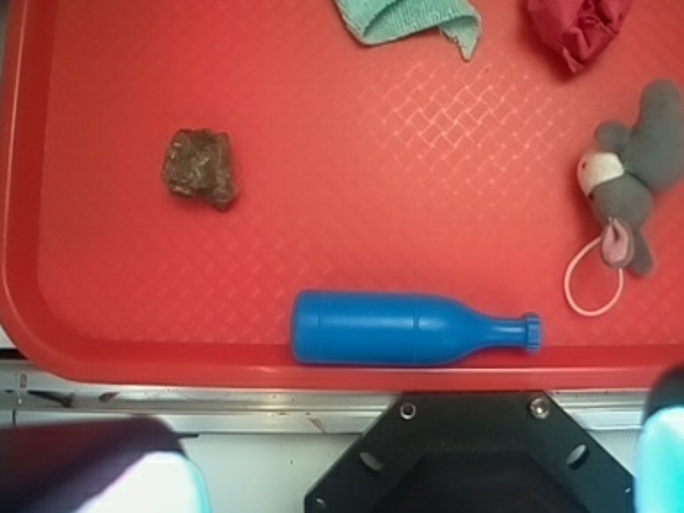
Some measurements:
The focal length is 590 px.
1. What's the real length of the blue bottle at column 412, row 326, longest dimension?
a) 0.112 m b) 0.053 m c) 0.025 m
a)
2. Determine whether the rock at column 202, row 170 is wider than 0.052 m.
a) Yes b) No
b)
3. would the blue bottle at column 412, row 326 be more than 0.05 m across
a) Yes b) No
b)
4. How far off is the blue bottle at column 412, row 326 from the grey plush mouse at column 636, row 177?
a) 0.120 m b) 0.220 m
a)
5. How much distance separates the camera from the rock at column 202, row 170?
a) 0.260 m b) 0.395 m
a)
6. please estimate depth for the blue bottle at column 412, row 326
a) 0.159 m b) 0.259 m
b)
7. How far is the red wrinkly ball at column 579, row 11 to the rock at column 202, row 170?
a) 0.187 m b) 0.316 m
a)
